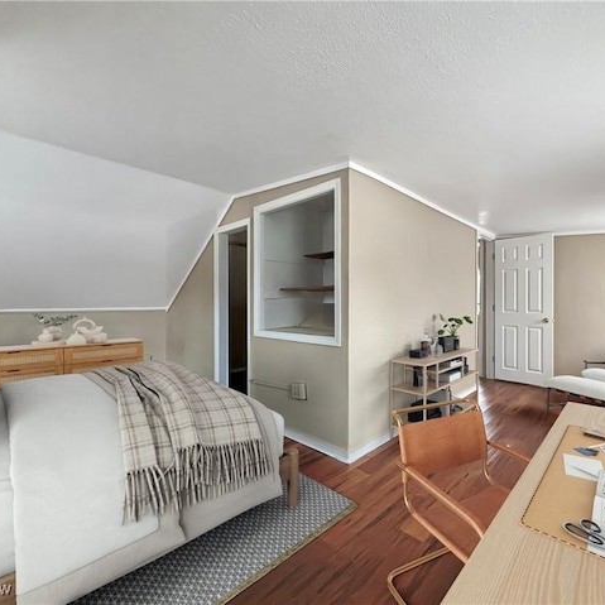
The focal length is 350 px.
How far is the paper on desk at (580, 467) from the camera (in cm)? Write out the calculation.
Edge pixels: (563, 461), (603, 469)
True span ≈ 14.1 cm
Apparent span = sqrt((603 - 563)^2 + (469 - 461)^2) = 41 px
Depth = focal length * true span / apparent span = 350 * 14.1 / 41 = 120.4 cm
